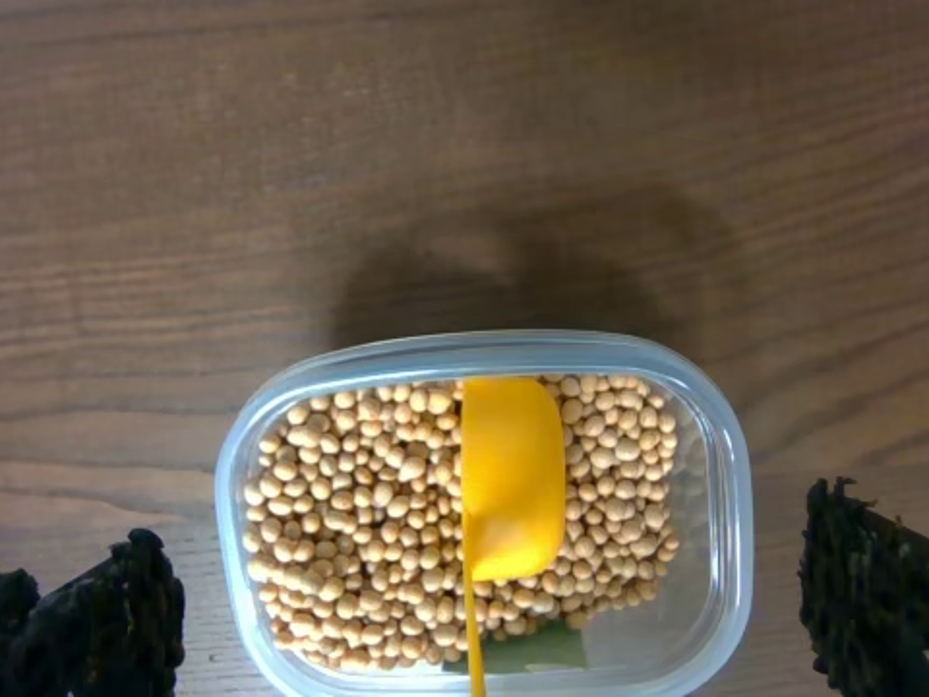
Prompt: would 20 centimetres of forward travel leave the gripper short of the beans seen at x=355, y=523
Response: no

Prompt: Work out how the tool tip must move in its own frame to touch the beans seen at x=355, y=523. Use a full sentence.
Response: It's 4 centimetres to the left, 6 centimetres down and 9 centimetres forward in the gripper's frame.

